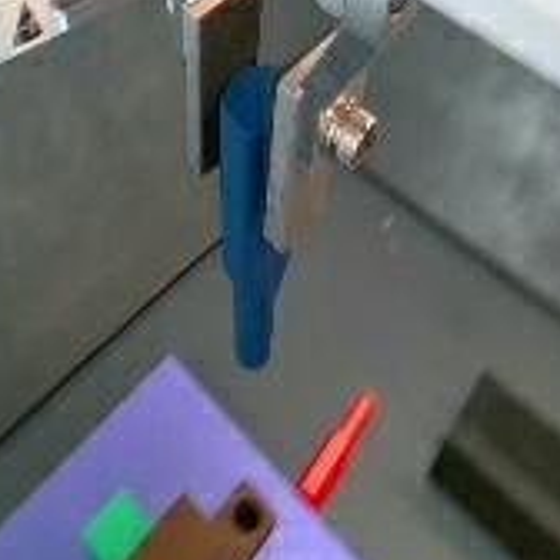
In camera coordinates, the spot at pixel column 368, row 475 has a depth of 17.9 inches.
The distance between the lens and the spot at pixel column 481, row 498 is 17.0 inches.
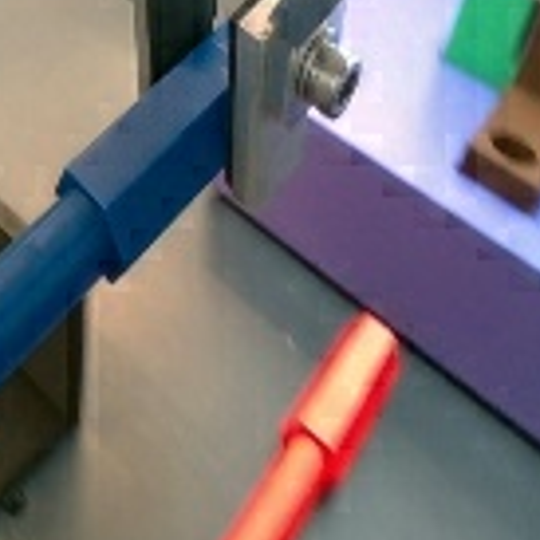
In camera coordinates, the spot at pixel column 218, row 372 has a depth of 9.4 inches.
The distance between the lens and the spot at pixel column 238, row 214 is 11.3 inches.
